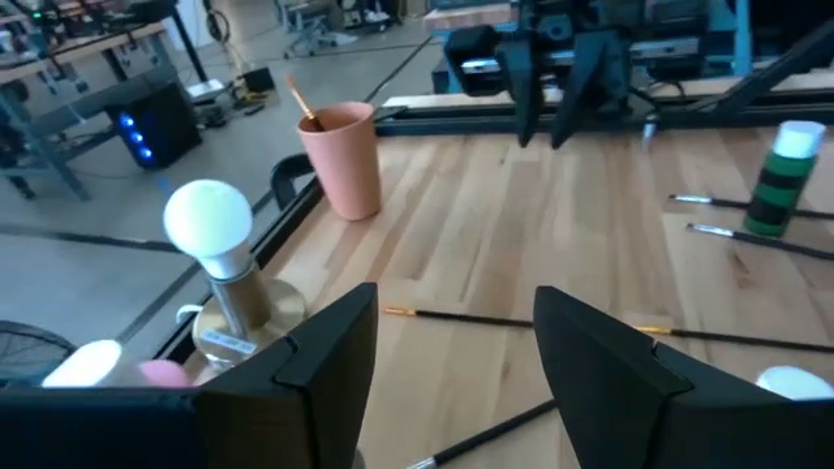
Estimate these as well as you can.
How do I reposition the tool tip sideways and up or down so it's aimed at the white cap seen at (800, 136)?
Lining up the fingers on the white cap seen at (800, 136) means moving them 29.1 centimetres to the right and 1.8 centimetres up.
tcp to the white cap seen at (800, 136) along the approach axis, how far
Only counting the approach direction, the white cap seen at (800, 136) is forward of the fingertip plane by 24.3 centimetres.
